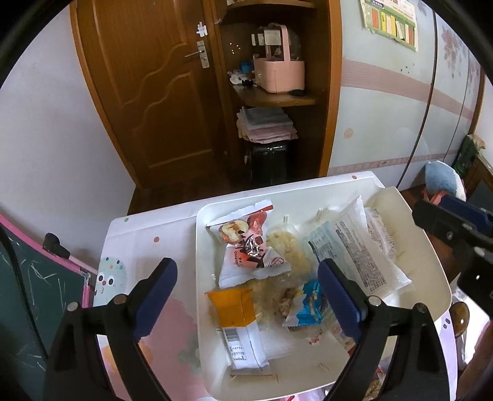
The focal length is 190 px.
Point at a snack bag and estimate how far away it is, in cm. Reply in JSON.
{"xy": [249, 259], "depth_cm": 20.9}
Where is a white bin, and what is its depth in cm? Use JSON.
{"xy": [332, 191], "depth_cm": 26.6}
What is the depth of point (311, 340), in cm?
19.1
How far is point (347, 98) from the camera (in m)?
0.58
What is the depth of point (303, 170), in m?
0.99
